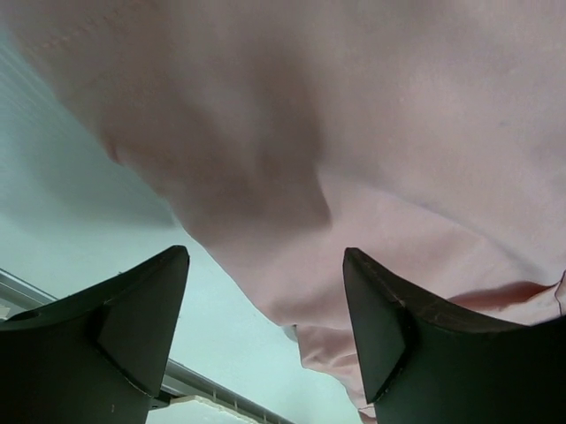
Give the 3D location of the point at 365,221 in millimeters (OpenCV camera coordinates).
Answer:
(42, 3, 162)

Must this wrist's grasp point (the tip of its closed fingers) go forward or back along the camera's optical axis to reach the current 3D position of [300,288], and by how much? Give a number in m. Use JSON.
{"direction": "forward", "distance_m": 0.045}

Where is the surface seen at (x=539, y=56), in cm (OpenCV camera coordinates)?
(8.0, -4.8, 10.4)

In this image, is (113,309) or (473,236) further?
(473,236)

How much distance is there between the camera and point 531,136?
0.12m

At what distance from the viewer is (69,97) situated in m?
0.10

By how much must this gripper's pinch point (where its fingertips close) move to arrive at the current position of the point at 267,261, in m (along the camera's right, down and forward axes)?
(0.001, 0.006, 0.026)

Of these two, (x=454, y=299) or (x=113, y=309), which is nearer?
(x=113, y=309)

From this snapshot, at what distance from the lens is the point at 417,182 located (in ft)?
0.47

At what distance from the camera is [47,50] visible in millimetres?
91

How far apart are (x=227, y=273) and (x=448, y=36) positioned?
0.451ft

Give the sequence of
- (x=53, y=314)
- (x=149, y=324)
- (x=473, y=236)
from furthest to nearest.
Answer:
(x=473, y=236), (x=149, y=324), (x=53, y=314)

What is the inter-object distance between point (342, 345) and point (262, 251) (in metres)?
0.10

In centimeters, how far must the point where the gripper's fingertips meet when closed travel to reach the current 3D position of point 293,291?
5.6

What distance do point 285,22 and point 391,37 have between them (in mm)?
32

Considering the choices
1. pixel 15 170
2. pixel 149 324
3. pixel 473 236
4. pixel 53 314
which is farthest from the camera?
pixel 473 236

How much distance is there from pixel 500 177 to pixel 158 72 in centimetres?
13.5

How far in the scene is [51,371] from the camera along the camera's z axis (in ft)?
0.21

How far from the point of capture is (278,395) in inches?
15.23

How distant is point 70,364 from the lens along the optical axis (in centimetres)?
6.8

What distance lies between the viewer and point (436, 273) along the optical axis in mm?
195

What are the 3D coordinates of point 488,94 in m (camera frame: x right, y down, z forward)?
(0.070, -0.040, 0.113)

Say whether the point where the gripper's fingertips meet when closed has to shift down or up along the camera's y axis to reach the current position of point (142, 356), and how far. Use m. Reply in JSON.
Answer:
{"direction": "down", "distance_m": 0.026}

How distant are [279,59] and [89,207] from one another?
0.331 ft

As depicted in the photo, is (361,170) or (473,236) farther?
(473,236)

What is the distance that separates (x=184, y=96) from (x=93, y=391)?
0.08 metres

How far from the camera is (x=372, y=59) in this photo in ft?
0.35
